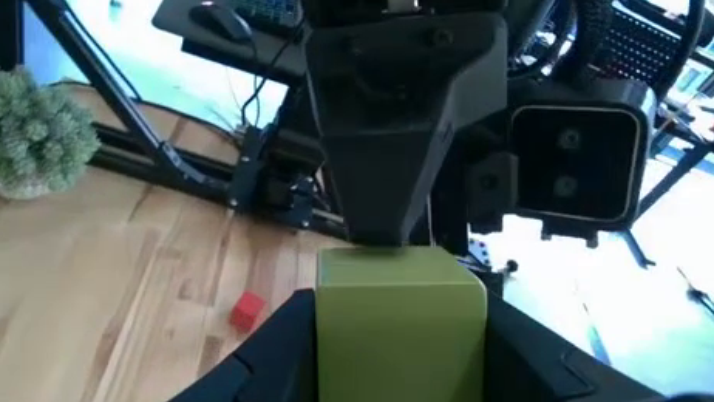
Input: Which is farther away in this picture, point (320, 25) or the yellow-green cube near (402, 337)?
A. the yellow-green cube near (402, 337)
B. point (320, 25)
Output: B.
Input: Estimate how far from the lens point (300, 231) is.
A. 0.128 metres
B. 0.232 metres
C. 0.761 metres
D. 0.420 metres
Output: C.
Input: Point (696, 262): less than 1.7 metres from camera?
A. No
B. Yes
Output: A.
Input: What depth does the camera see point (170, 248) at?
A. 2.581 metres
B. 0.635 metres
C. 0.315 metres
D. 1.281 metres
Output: B.
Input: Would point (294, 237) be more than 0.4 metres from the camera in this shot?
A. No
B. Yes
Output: B.
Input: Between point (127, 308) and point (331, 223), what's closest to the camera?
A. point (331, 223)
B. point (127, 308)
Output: B.
